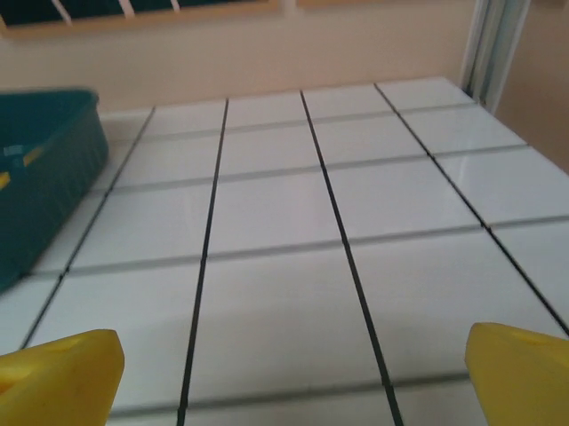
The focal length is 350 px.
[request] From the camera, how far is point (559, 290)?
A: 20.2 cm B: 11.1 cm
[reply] A
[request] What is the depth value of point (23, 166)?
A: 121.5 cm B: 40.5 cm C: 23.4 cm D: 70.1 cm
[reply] C
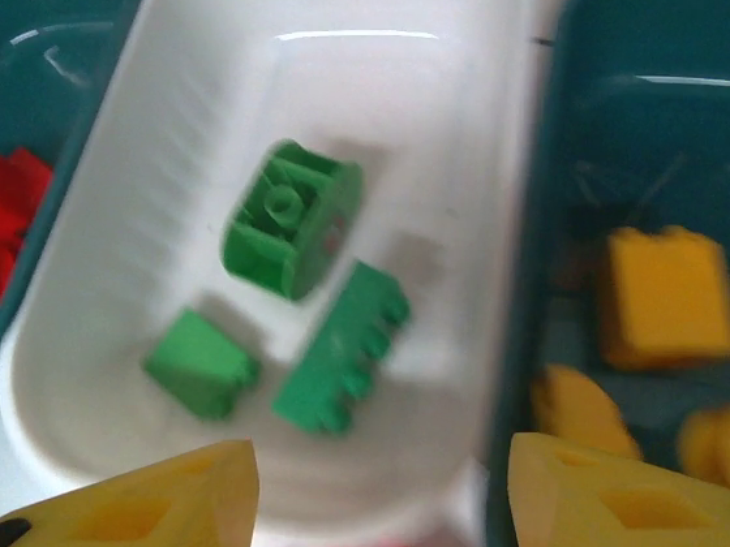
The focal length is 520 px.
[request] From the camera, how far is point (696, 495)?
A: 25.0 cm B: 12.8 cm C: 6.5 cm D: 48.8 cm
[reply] C
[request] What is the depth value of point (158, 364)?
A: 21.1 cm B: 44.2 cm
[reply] A
